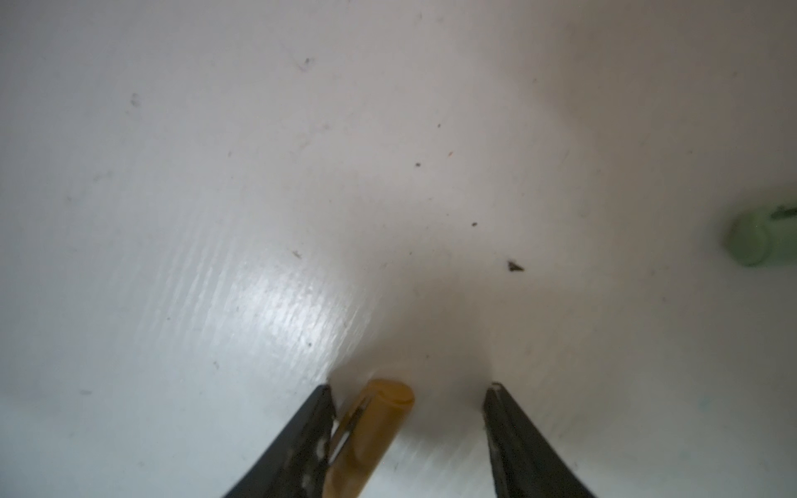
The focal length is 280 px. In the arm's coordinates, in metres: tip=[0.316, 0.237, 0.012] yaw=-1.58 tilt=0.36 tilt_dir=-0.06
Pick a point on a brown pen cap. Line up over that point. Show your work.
Brown pen cap: at (370, 432)
Going straight down, the gripper lands at: (406, 402)
Error right in the picture ≈ -0.012 m
Error up in the picture ≈ -0.005 m
Picture right, in the arm's axes = (cos(yaw), sin(yaw)) = (cos(-1.58), sin(-1.58)) = (-0.009, -1.000)
Picture up, in the arm's axes = (-sin(yaw), cos(yaw)) = (1.000, -0.009)
Move = error right × picture right + error up × picture up = -0.012 × (-0.009, -1.000) + (-0.005) × (1.000, -0.009) = (-0.005, 0.012) m
Goal = tip + move = (0.316, 0.237) + (-0.005, 0.012) = (0.311, 0.249) m
Length of the move = √((-0.005)² + 0.012²) = 0.013 m
Lined up before the move (within 0.02 m)? 0.013 < 0.02, so yes
